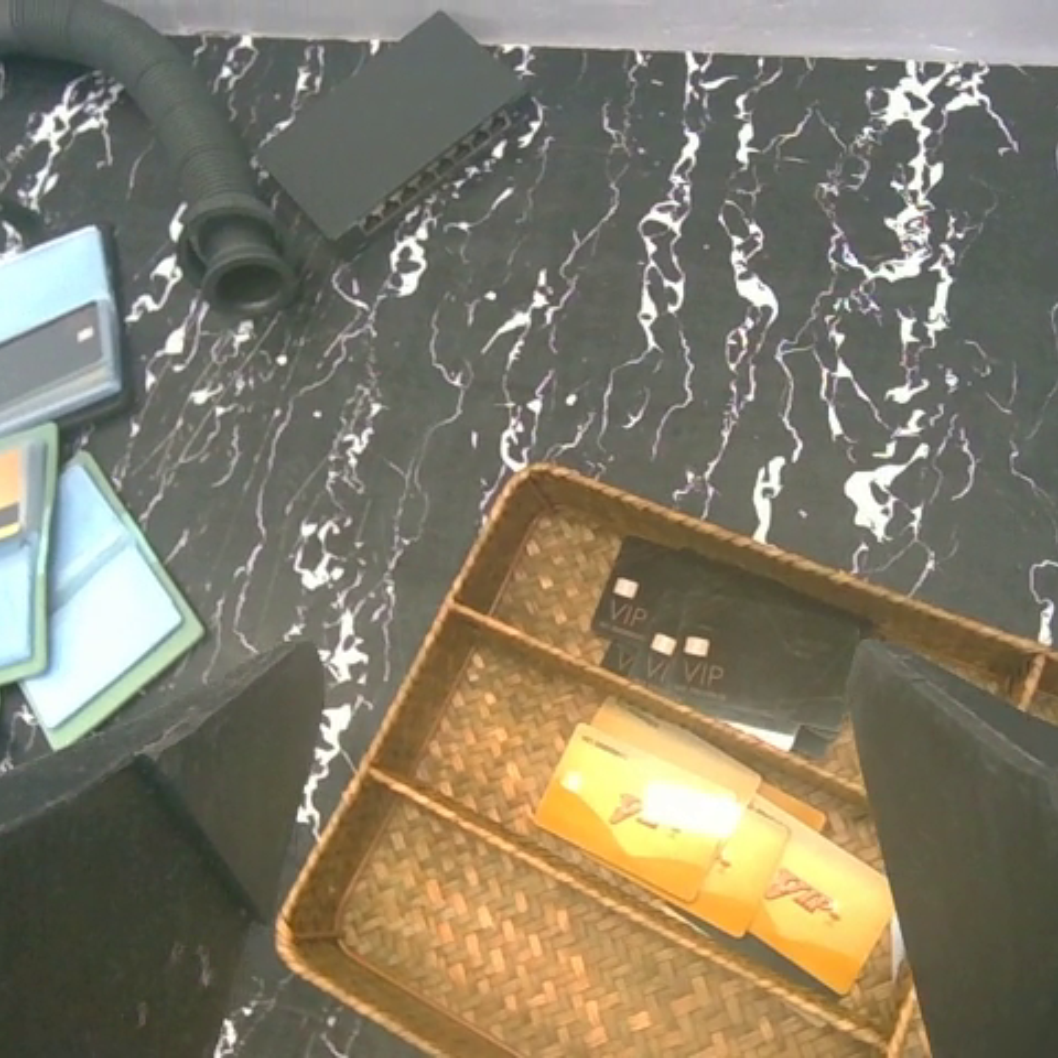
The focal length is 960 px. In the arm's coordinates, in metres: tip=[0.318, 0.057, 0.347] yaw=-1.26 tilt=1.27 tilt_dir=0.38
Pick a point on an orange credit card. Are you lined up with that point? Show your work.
Orange credit card: pixel (631, 805)
Where the gripper would land if lowered vertically: (708, 835)
Gap right in the image ≈ -0.036 m
Gap up in the image ≈ 0.015 m
Image right, in the arm's axes = (cos(yaw), sin(yaw)) = (cos(-1.26), sin(-1.26)) = (0.306, -0.952)
Image up, in the arm's axes = (-sin(yaw), cos(yaw)) = (0.952, 0.306)
Move = gap right * image right + gap up * image up = -0.036 * (0.306, -0.952) + 0.015 * (0.952, 0.306) = (0.003, 0.039) m
New position = tip + move = (0.318, 0.057) + (0.003, 0.039) = (0.321, 0.096) m
Distance to move = sqrt(0.003^2 + 0.039^2) = 0.039 m
Lined up (within 0.02 m)? 0.039 >= 0.02, so no
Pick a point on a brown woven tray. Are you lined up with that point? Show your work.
Brown woven tray: pixel (461, 926)
Where the gripper would land if lowered vertically: (708, 835)
Gap right in the image ≈ -0.121 m
Gap up in the image ≈ -0.039 m
Image right, in the arm's axes = (cos(yaw), sin(yaw)) = (cos(-1.26), sin(-1.26)) = (0.306, -0.952)
Image up, in the arm's axes = (-sin(yaw), cos(yaw)) = (0.952, 0.306)
Move = gap right * image right + gap up * image up = -0.121 * (0.306, -0.952) + (-0.039) * (0.952, 0.306) = (-0.074, 0.103) m
New position = tip + move = (0.318, 0.057) + (-0.074, 0.103) = (0.244, 0.160) m
Distance to move = sqrt((-0.074)^2 + 0.103^2) = 0.127 m
Lined up (within 0.02 m)? 0.127 >= 0.02, so no
